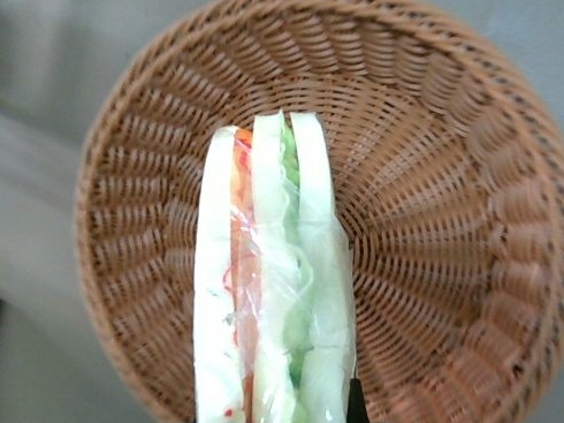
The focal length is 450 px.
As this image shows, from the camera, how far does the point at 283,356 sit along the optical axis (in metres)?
0.113

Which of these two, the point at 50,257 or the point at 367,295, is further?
the point at 50,257

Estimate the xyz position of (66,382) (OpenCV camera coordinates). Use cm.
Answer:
(-18.2, 14.4, 38.2)

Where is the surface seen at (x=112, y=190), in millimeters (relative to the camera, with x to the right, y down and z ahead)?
(-107, -13, 293)

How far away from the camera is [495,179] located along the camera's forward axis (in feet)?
0.805

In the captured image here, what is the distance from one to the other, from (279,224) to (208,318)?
0.104ft

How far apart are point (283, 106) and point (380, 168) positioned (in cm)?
7.1

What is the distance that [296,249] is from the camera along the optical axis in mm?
124

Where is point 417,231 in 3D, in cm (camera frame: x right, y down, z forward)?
(8.4, 1.2, 27.1)

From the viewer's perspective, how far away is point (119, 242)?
304 mm

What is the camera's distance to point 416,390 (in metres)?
0.275

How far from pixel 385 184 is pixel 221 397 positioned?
0.191 meters

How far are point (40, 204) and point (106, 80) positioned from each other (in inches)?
4.47

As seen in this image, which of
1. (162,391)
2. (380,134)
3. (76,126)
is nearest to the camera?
(380,134)

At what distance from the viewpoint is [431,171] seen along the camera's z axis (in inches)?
10.41

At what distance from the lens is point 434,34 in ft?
0.706

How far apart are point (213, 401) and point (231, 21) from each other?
19.8 cm

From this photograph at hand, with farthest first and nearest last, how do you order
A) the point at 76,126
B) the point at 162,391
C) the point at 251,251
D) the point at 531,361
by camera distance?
the point at 76,126 → the point at 162,391 → the point at 531,361 → the point at 251,251

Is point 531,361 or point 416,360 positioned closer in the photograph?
point 531,361

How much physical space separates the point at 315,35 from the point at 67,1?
198 mm

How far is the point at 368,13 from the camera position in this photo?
222mm

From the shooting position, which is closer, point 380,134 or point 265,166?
point 265,166

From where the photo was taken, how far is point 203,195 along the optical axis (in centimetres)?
13.3
